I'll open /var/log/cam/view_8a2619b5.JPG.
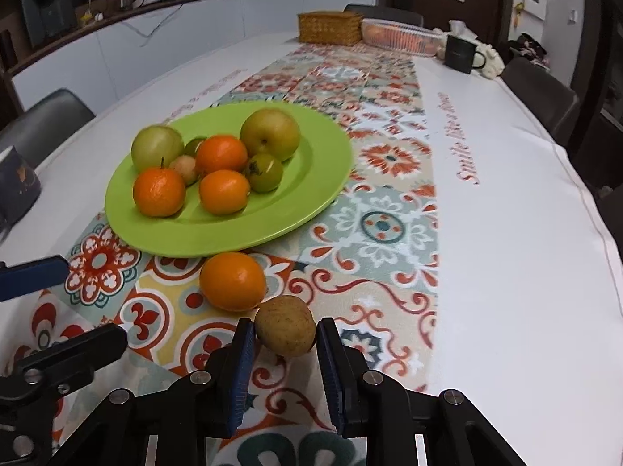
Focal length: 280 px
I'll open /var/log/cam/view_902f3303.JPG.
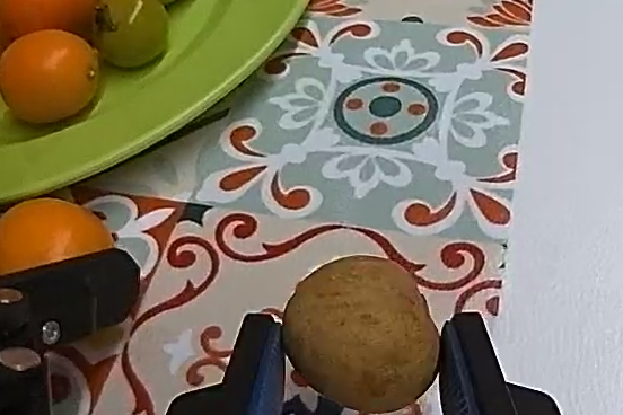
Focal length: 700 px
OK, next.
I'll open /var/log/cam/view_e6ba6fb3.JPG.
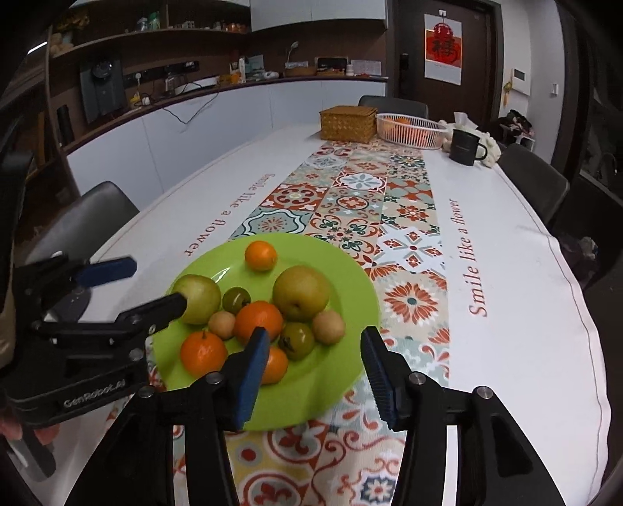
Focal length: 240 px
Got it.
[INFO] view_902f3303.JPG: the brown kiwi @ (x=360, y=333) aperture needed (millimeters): 24
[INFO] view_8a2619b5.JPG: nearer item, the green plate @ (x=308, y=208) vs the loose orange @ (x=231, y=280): loose orange
